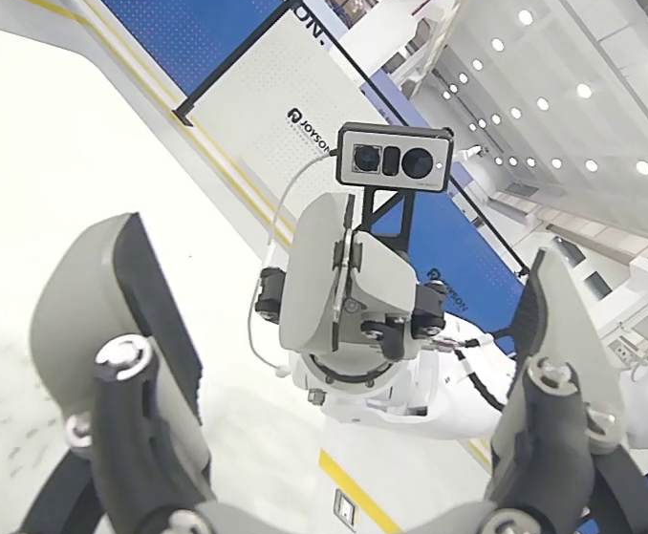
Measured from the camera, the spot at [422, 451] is 296cm away.
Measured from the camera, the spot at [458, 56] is 649cm away.
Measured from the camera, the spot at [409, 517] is 224cm away.
